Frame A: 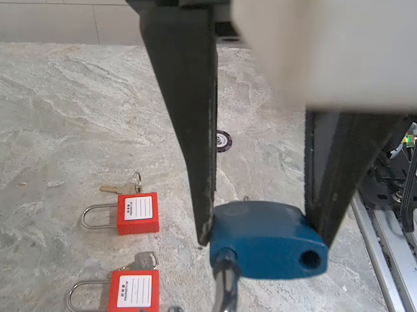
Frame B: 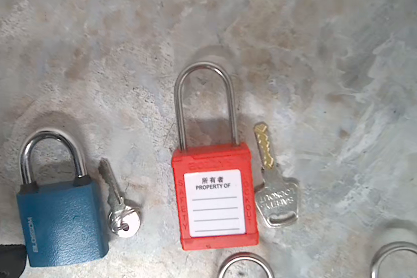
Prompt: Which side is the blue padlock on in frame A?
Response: Right

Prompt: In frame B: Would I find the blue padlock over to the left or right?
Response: Left

